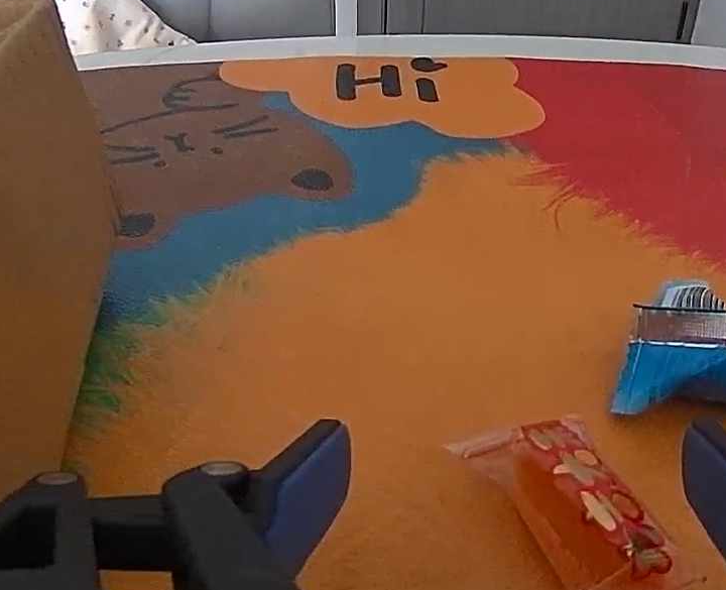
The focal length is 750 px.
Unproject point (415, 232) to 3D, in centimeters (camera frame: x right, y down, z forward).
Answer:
(1.9, -2.2, 26.7)

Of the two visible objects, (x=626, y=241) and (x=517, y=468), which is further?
(x=626, y=241)

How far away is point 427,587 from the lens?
16.6cm

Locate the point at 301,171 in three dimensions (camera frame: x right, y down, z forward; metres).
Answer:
(-0.025, -0.049, 0.299)

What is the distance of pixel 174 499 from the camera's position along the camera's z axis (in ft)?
0.311

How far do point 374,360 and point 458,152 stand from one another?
0.121 metres

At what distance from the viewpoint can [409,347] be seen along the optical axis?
0.225 metres

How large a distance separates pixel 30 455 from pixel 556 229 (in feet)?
0.632

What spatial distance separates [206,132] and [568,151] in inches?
6.27

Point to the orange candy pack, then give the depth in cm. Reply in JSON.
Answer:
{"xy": [580, 512], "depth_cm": 15.1}

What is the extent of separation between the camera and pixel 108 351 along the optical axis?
0.227m

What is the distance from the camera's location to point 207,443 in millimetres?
201

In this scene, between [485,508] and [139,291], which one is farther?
[139,291]

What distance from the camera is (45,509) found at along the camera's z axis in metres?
0.094

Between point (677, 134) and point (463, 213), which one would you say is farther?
point (677, 134)

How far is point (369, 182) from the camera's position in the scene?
0.292 metres

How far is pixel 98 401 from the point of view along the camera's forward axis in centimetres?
21.2

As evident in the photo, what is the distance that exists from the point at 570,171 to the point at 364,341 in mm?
124
